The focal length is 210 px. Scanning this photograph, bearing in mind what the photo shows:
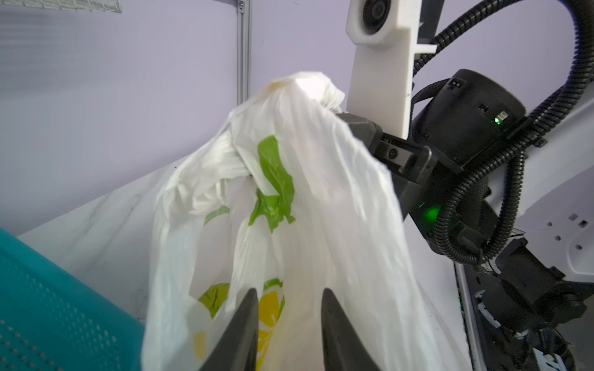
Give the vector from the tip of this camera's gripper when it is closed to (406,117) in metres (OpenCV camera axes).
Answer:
(0.074, -0.090, 0.038)

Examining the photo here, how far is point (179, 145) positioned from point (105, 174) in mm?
186

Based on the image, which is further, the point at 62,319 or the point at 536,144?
the point at 62,319

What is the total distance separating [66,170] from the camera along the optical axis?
390 millimetres

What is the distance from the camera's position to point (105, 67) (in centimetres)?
39.0

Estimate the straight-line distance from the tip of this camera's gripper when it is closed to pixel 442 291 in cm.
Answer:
43.6

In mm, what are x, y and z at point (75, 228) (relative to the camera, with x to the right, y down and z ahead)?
(-385, 76, 371)

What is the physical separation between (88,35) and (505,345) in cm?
82.5

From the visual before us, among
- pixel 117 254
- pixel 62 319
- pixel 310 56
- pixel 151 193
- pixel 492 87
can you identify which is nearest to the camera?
pixel 492 87

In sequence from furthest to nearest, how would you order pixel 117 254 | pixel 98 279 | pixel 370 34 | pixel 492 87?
pixel 117 254, pixel 98 279, pixel 492 87, pixel 370 34

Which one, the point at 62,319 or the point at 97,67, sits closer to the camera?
the point at 62,319

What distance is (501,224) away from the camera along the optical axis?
0.497 feet

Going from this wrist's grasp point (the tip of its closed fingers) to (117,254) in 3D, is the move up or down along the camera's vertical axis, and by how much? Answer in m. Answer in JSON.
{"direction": "down", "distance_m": 0.061}

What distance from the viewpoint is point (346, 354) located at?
6.0cm

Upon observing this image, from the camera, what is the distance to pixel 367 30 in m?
0.121

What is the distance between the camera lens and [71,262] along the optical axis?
0.326 m

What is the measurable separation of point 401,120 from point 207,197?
0.405 ft

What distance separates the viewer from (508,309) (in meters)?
0.330

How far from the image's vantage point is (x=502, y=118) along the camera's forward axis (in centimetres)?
14.0

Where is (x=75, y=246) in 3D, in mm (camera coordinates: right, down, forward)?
(-360, 100, 346)

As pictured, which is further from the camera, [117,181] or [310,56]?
[310,56]

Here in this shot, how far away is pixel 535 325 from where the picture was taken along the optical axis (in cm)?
32.0

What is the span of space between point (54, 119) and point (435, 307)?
2.375 feet

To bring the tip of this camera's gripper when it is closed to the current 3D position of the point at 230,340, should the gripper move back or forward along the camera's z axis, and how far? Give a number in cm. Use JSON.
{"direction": "back", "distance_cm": 2.9}

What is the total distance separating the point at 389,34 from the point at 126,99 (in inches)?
20.66

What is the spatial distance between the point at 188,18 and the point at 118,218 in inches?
17.70

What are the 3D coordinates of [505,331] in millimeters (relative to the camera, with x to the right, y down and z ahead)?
(343, 223, 334)
